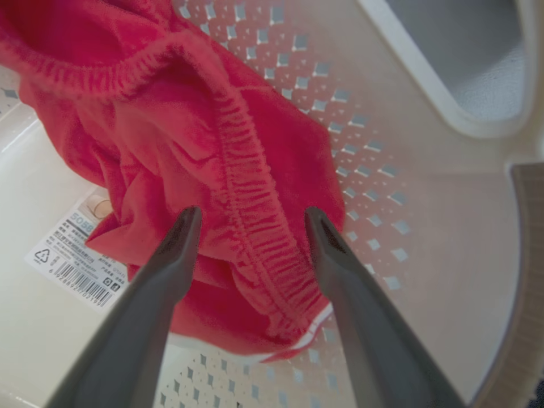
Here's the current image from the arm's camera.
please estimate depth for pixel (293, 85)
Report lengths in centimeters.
11.3 cm.
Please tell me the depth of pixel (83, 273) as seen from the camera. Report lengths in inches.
7.0 in.
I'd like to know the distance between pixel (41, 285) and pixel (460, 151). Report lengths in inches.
9.3 in.
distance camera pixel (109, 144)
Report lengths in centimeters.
14.0 cm.
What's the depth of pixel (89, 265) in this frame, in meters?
0.177 m.
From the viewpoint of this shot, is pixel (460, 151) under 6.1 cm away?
No.
